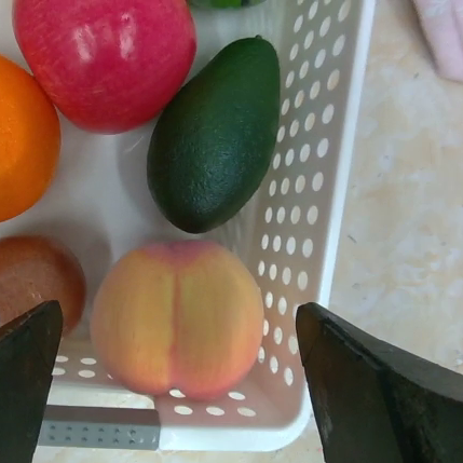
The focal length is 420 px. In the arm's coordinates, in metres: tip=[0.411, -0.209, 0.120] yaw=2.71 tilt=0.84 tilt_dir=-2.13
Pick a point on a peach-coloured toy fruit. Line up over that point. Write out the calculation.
Peach-coloured toy fruit: at (177, 321)
Spot straight below the gripper: (172, 304)
Gap right in the picture ≈ 0.002 m
Gap up in the picture ≈ -0.007 m
Picture right, in the arm's axes = (cos(yaw), sin(yaw)) = (cos(2.71), sin(2.71)) = (-0.908, 0.418)
Picture up, in the arm's axes = (-sin(yaw), cos(yaw)) = (-0.418, -0.908)
Move = gap right * picture right + gap up * picture up = 0.002 * (-0.908, 0.418) + (-0.007) * (-0.418, -0.908) = (0.001, 0.007) m
New position = tip + move = (0.411, -0.209) + (0.001, 0.007) = (0.412, -0.202) m
Distance to move = sqrt(0.001^2 + 0.007^2) = 0.007 m
Already lined up (within 0.02 m)? 0.007 < 0.02, so yes
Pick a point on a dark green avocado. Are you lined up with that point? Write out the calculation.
Dark green avocado: at (210, 150)
Spot straight below the gripper: (172, 304)
Gap right in the picture ≈ 0.020 m
Gap up in the picture ≈ 0.067 m
Picture right, in the arm's axes = (cos(yaw), sin(yaw)) = (cos(2.71), sin(2.71)) = (-0.908, 0.418)
Picture up, in the arm's axes = (-sin(yaw), cos(yaw)) = (-0.418, -0.908)
Move = gap right * picture right + gap up * picture up = 0.020 * (-0.908, 0.418) + 0.067 * (-0.418, -0.908) = (-0.046, -0.052) m
New position = tip + move = (0.411, -0.209) + (-0.046, -0.052) = (0.365, -0.261) m
Distance to move = sqrt((-0.046)^2 + (-0.052)^2) = 0.069 m
Lined up (within 0.02 m)? 0.069 >= 0.02, so no
